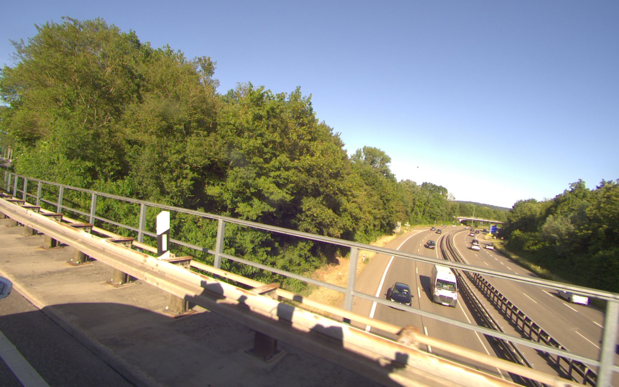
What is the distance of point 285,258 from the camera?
25.9 metres

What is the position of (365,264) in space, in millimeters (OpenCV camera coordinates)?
(7088, 7798, 41406)

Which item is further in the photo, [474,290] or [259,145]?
[474,290]

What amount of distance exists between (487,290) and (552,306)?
20.9ft

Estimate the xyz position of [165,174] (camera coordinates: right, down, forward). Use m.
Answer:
(-6.99, -1.29, 15.32)

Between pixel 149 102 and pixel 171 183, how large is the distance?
5084mm

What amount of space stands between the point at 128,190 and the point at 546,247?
74.6 m

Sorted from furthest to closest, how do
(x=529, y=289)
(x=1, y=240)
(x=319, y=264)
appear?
(x=529, y=289), (x=319, y=264), (x=1, y=240)

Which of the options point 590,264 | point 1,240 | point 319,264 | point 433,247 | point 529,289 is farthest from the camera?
point 433,247

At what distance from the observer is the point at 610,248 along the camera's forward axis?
4700cm

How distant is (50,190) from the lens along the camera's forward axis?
49.8ft

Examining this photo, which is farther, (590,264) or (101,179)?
(590,264)

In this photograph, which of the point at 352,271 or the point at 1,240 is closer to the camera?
the point at 1,240

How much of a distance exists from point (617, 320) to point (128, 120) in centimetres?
4497

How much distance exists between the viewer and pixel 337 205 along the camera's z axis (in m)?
31.8

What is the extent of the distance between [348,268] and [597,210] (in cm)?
4247

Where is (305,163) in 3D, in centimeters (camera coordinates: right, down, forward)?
(-43, -283, 2411)

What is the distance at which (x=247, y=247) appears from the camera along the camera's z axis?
1997 centimetres

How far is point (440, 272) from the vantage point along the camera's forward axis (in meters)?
30.5

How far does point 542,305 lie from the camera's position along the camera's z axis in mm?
32529

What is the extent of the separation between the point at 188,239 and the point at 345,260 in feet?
97.1

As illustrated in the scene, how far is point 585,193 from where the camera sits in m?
64.0

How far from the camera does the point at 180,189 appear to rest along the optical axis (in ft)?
50.3
